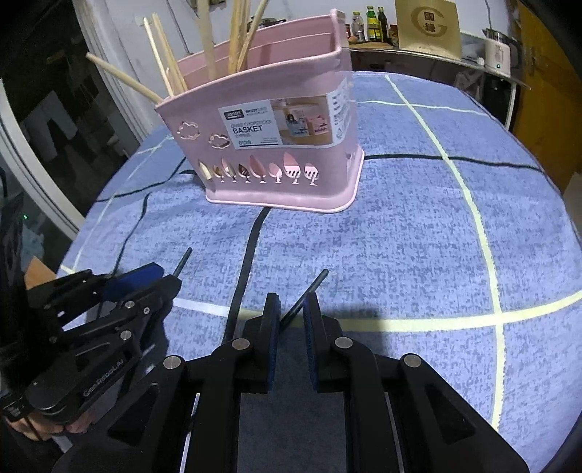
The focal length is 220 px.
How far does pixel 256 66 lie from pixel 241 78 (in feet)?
0.16

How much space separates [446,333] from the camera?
0.09 metres

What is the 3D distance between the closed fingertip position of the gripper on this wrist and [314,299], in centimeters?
2.3

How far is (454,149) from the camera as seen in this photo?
0.17m

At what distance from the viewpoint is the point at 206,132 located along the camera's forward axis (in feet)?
0.47

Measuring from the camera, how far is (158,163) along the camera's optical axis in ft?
1.04

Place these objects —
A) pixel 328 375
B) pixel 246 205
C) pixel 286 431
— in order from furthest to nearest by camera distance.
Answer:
pixel 246 205, pixel 286 431, pixel 328 375

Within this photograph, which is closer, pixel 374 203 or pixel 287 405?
pixel 287 405

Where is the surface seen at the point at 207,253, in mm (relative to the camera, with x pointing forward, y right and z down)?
(169, -65, 7)

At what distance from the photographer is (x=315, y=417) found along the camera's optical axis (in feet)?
0.29

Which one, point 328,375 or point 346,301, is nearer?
point 328,375

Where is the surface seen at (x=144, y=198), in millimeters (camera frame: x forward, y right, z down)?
(248, -192, -61)

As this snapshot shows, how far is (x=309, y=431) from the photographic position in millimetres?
85

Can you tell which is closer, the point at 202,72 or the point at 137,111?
the point at 202,72

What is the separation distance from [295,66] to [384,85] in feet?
1.15

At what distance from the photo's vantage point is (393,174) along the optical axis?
17.0cm

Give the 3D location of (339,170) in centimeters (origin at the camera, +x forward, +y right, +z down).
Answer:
(14.4, 3.4, -5.0)

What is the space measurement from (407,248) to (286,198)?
9.6 centimetres

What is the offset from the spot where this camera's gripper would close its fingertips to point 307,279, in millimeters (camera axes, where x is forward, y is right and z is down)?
(7, 10, -15)

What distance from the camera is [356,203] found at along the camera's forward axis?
160 mm

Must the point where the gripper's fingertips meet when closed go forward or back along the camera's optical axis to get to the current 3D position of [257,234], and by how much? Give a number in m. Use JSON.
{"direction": "forward", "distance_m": 0.036}

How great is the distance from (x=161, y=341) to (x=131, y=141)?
1894mm

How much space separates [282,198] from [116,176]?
0.46 meters

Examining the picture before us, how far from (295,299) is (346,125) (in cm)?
11.5

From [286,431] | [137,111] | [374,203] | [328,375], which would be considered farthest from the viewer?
[137,111]

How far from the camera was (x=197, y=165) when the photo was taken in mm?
179

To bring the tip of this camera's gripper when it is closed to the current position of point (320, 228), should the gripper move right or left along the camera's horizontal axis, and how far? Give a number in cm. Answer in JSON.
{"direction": "right", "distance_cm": 2.0}
